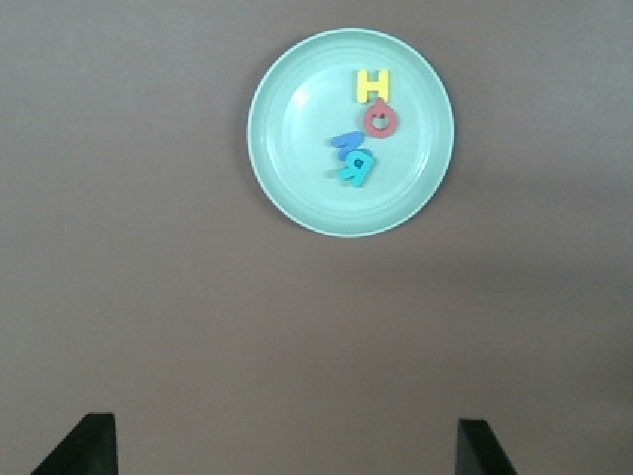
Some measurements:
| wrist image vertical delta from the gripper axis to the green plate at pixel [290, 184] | Up 7.0 cm. |
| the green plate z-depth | 58.3 cm. |
